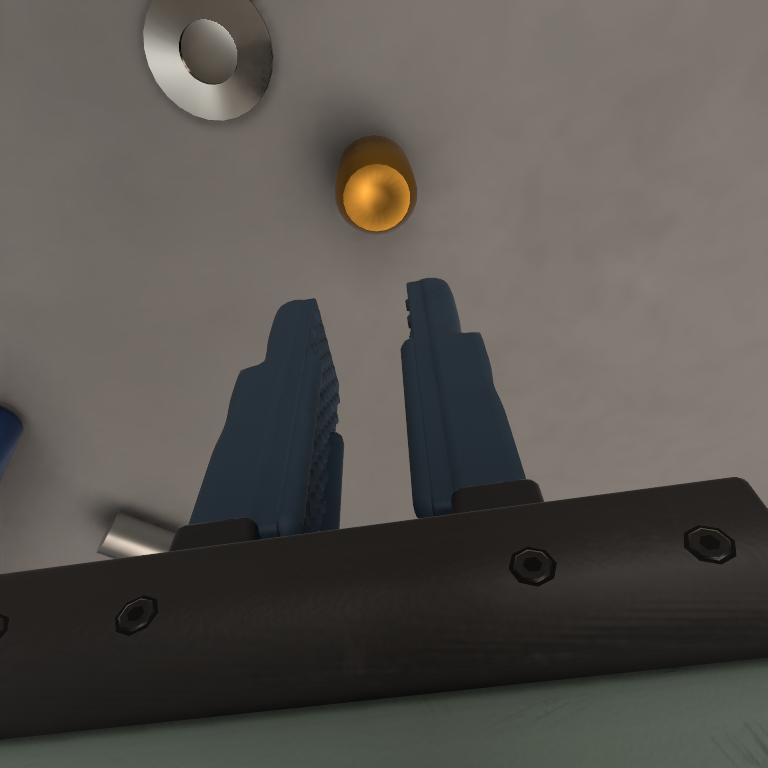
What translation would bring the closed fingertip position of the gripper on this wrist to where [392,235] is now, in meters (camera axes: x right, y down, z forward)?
(0.007, -0.051, 0.093)

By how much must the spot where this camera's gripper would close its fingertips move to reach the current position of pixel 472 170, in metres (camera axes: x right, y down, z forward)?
(0.039, -0.073, 0.079)

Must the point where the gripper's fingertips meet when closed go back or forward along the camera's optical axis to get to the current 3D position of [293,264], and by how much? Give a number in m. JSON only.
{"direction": "forward", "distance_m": 0.099}

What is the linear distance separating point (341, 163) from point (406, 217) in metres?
0.032

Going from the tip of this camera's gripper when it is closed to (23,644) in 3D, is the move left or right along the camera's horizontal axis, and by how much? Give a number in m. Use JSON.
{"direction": "left", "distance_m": 0.036}

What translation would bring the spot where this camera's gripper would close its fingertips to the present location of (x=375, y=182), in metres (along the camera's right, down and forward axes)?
(0.000, -0.058, 0.051)

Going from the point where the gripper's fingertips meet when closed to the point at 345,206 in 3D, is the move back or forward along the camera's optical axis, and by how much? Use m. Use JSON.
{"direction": "forward", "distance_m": 0.055}

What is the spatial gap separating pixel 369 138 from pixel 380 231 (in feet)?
0.121

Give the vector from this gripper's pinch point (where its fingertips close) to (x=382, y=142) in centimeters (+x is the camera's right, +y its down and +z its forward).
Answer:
(0.3, -7.7, 6.2)

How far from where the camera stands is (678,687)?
0.048 m

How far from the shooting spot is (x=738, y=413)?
1.026 feet

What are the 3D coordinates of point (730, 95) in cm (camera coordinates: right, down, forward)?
(13.2, -11.0, 22.1)

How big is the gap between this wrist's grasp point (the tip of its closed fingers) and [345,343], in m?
0.124

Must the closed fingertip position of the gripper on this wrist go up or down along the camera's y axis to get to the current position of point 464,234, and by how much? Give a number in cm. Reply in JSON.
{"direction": "up", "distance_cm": 5.1}

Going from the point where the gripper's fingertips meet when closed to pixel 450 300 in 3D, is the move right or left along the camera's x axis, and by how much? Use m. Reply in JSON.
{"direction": "right", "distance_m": 0.019}

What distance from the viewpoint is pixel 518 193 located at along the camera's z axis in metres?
0.239

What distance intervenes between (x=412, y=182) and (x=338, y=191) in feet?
0.087

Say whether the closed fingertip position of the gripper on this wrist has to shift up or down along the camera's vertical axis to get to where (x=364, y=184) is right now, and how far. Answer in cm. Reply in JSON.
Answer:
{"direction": "up", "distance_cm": 5.8}

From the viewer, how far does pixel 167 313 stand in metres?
0.263

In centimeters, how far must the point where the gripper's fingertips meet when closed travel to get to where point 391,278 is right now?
11.1
